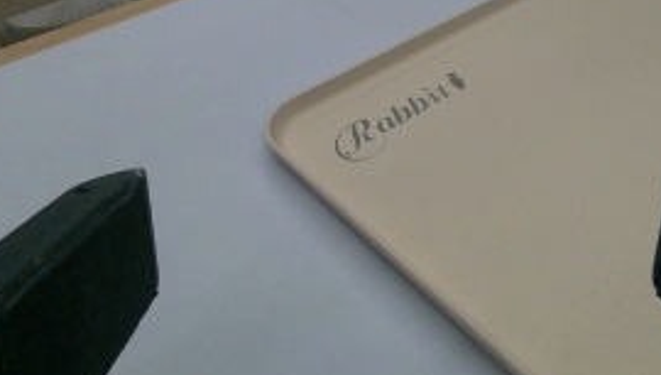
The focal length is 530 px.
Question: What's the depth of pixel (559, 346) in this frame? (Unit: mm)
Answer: 195 millimeters

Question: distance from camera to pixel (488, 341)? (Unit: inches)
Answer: 7.6 inches

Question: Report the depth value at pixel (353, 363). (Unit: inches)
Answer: 8.1 inches

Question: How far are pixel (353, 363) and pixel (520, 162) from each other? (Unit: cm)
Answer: 13.3 centimeters

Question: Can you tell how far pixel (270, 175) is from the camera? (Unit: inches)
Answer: 11.5 inches

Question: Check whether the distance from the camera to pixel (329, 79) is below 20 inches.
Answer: yes

